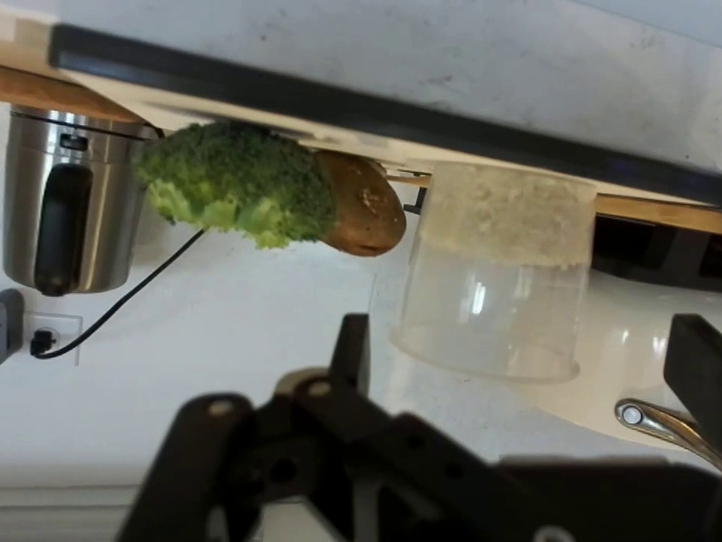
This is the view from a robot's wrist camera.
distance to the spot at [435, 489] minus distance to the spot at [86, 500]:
-72.2 centimeters
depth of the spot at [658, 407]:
34.2 centimeters
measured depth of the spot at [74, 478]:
81.7 centimeters
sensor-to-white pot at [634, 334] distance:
34.9 centimeters
